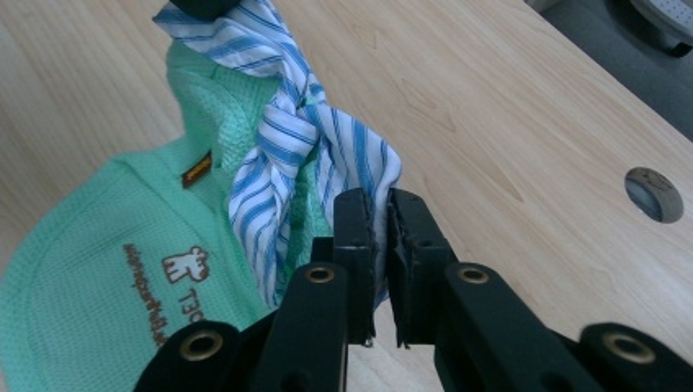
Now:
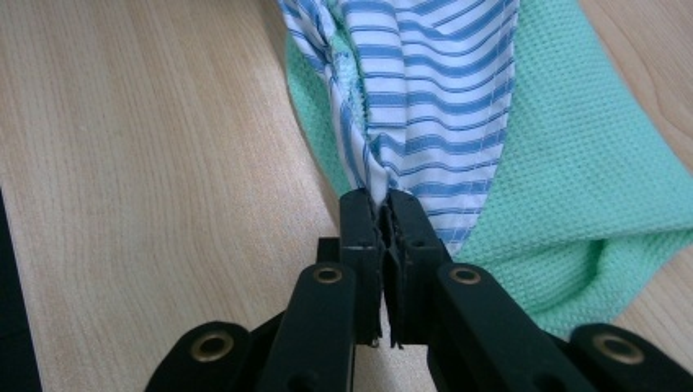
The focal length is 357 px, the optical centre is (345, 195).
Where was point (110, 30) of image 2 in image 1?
out of view
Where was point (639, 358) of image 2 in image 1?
on the gripper
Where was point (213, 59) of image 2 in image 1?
out of view
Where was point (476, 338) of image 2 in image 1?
on the gripper
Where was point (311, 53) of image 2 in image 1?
out of view
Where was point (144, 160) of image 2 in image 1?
out of view
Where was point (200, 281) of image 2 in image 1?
out of view
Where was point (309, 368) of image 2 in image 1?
on the gripper
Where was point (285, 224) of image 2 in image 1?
out of view
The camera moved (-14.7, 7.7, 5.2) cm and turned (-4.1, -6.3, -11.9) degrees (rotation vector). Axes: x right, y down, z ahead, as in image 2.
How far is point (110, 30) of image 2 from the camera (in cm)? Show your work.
In image 1: out of view, so can't triangulate
Depth by eye ≈ 13.6 cm
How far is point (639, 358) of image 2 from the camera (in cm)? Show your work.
In image 1: it moves with the camera, so can't triangulate
Depth by eye ≈ 5.2 cm
